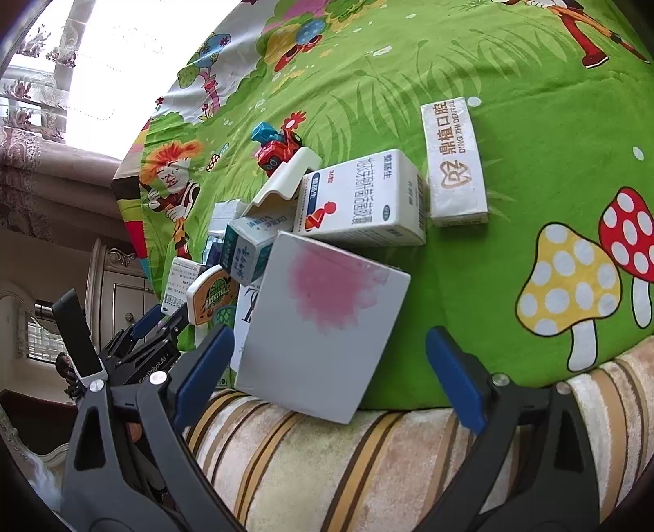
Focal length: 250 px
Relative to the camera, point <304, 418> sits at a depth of 5.5 in.
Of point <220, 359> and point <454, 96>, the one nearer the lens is point <220, 359>.
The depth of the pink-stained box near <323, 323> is 4.4 in.
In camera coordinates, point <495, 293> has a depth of 4.1 in.
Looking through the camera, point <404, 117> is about 6.1 in away.
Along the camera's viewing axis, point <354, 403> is 4.4 in out.
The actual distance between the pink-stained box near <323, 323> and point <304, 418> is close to 3.2 in.
